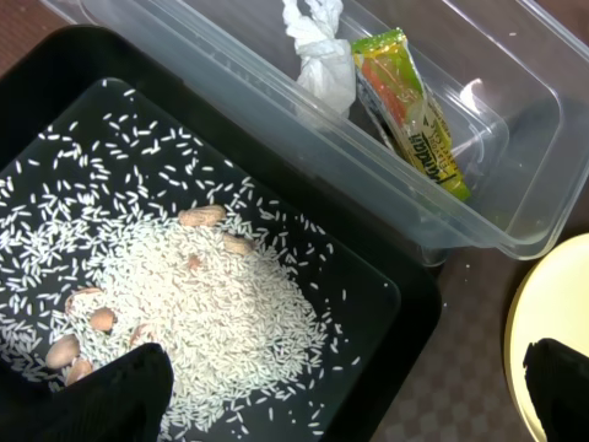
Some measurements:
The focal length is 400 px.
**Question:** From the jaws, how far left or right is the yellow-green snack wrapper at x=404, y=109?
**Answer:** For the yellow-green snack wrapper at x=404, y=109: 4.2 cm right.

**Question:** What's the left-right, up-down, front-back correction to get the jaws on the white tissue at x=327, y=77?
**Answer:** About 1.1 cm left, 4.3 cm up and 19.5 cm forward.

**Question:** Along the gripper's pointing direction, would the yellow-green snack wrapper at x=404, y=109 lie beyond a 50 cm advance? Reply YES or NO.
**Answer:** NO

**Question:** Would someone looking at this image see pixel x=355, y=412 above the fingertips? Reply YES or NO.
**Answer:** NO.

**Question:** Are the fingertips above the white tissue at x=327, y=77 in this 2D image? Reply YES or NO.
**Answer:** NO.

